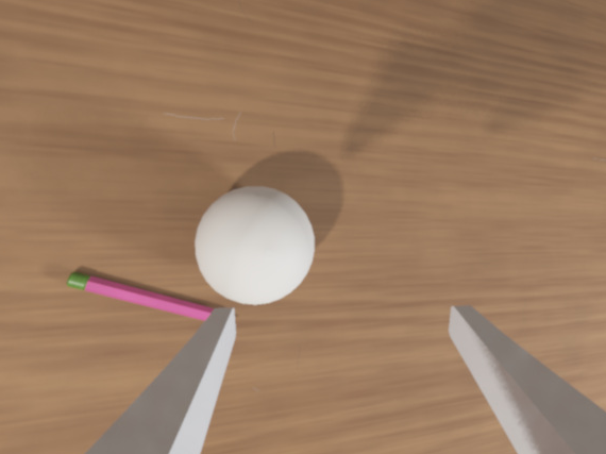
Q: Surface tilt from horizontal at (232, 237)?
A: Around 36°
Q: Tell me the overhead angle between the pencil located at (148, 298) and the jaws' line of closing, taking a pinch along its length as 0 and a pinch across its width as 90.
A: Around 22°
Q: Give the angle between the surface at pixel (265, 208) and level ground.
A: Around 40°
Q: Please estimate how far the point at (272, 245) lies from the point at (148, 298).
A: Around 92 mm
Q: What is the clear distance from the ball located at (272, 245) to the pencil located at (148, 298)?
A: Around 24 mm
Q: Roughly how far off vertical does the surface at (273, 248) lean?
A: Around 82°
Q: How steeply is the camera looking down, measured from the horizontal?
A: Around 71°
